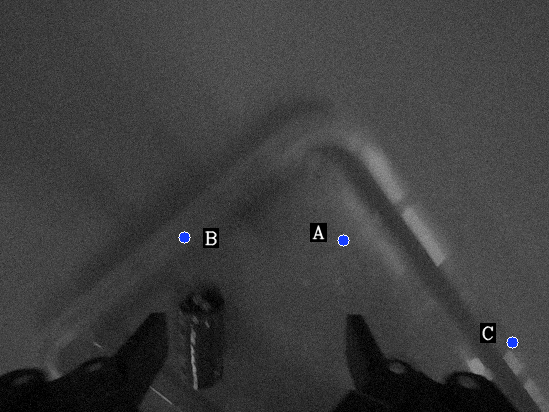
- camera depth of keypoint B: 18.4cm
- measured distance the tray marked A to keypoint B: 10.0cm
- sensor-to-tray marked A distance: 21.7cm
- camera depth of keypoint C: 21.5cm
